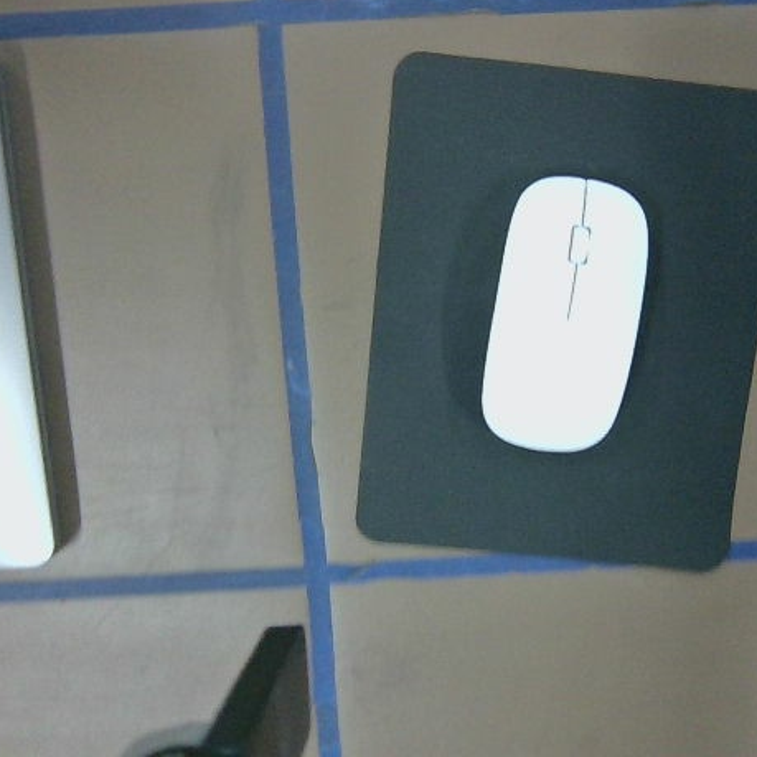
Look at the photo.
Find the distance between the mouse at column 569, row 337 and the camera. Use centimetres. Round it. 31 centimetres
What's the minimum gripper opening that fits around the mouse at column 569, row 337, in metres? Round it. 0.06 metres
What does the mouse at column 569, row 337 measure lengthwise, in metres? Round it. 0.11 metres
